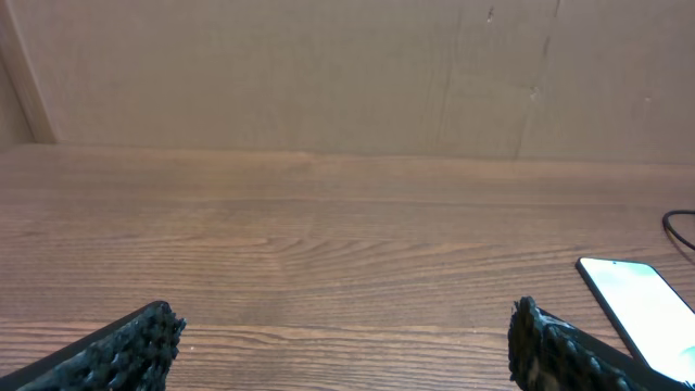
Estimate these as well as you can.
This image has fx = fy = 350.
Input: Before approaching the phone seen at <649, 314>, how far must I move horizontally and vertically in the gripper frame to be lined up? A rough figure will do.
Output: 11 inches to the right; 6 inches down
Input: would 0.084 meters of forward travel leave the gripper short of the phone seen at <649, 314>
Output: Yes
